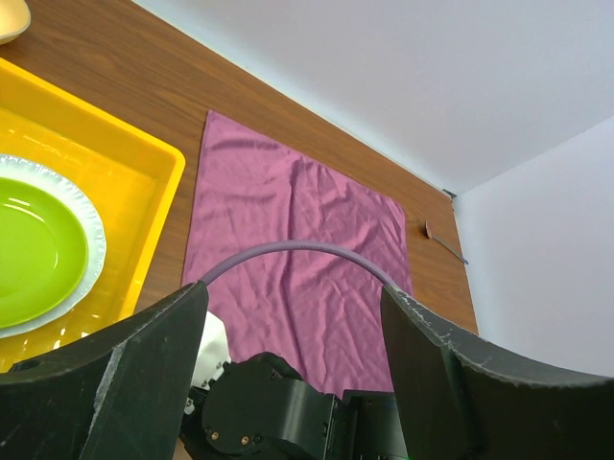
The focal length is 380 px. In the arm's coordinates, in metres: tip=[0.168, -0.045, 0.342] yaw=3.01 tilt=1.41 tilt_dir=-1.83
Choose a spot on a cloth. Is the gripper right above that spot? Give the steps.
Cloth: at (301, 306)
Where the gripper would land: (103, 388)
Error right in the picture ≈ 0.252 m
Error up in the picture ≈ 0.140 m
Picture right, in the arm's axes = (cos(yaw), sin(yaw)) = (cos(3.01), sin(3.01)) = (-0.991, 0.131)
Picture up, in the arm's axes = (-sin(yaw), cos(yaw)) = (-0.131, -0.991)
Move = error right * picture right + error up * picture up = 0.252 * (-0.991, 0.131) + 0.140 * (-0.131, -0.991) = (-0.268, -0.106) m
Target = tip + move = (0.168, -0.045) + (-0.268, -0.106) = (-0.100, -0.151) m
Length of the move = sqrt((-0.268)^2 + (-0.106)^2) = 0.288 m
Lined up (within 0.02 m)? 0.288 >= 0.02, so no
